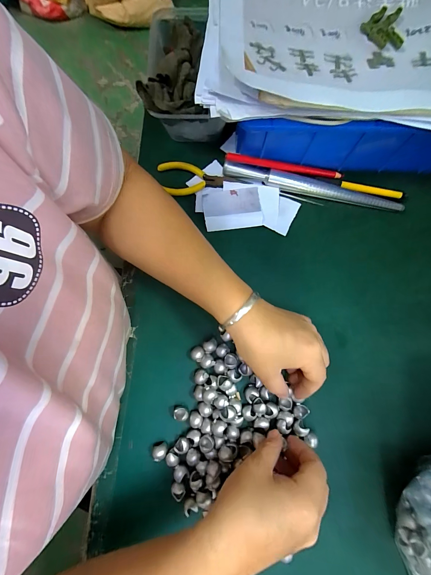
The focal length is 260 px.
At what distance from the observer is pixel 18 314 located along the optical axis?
15.2cm

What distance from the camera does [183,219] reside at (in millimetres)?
258

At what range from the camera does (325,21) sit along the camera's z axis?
0.285 m

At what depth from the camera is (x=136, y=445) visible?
285 millimetres

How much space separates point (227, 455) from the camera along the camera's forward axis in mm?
267

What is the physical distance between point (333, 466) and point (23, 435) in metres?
0.307

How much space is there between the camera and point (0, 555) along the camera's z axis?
139 mm

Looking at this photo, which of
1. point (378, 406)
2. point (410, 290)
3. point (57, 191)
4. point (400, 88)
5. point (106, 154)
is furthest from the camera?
point (410, 290)

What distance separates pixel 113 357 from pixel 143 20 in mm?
2049

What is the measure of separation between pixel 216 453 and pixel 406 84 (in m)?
0.430

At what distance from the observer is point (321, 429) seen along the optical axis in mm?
295

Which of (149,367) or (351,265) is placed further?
(351,265)

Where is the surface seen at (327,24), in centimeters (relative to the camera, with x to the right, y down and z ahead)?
(11.9, -28.1, 28.4)

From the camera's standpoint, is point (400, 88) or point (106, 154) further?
point (400, 88)

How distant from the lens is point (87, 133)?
18.6cm

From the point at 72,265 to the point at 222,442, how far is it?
23.7 centimetres

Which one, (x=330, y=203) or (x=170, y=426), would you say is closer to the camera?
(x=170, y=426)

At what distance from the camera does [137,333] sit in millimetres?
312

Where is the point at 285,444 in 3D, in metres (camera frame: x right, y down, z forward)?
(0.075, 0.169, 0.272)

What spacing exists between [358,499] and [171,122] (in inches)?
19.75

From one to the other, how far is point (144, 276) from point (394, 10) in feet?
1.293

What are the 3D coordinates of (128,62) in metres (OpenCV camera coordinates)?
(-0.468, -1.199, 1.382)

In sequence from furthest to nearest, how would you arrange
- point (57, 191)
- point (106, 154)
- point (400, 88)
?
1. point (400, 88)
2. point (106, 154)
3. point (57, 191)
